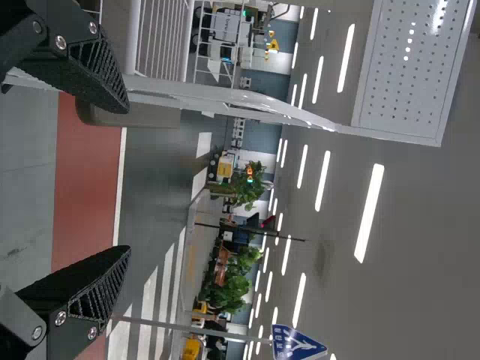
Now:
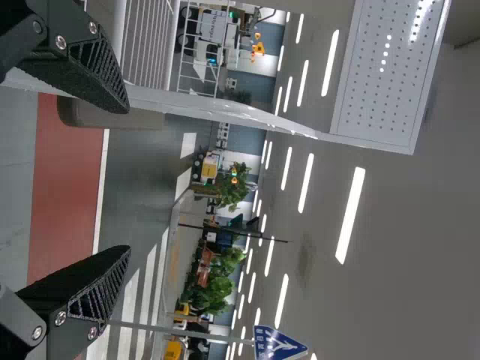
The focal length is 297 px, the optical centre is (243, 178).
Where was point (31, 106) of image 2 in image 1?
[51, 108]
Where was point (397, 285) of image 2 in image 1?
[419, 284]
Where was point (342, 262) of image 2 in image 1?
[361, 261]
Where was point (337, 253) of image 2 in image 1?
[355, 252]
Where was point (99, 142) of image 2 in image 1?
[117, 141]
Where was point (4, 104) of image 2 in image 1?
[26, 107]
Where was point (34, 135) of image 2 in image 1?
[54, 136]
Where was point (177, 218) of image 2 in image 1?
[194, 217]
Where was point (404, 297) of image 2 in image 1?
[428, 297]
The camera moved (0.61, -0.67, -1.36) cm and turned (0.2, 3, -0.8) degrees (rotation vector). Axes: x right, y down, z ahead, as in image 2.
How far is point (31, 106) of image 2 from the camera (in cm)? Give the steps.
Match in image 1: (51, 108)
Lens distortion: small
Without the rotation = (51, 108) rotated by (-0.2, -3, 0.8) degrees = (29, 104)
Disparity in x = 29 − 31 = -2 px, too small to triangulate
Estimated depth ≈ 155.6 cm
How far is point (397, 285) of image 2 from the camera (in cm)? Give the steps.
Match in image 1: (419, 284)
Lens distortion: small
Without the rotation = (419, 284) rotated by (-0.2, -3, 0.8) degrees = (397, 284)
Disparity in y = 284 − 285 = -1 px, too small to triangulate
Estimated depth ≈ 265.4 cm
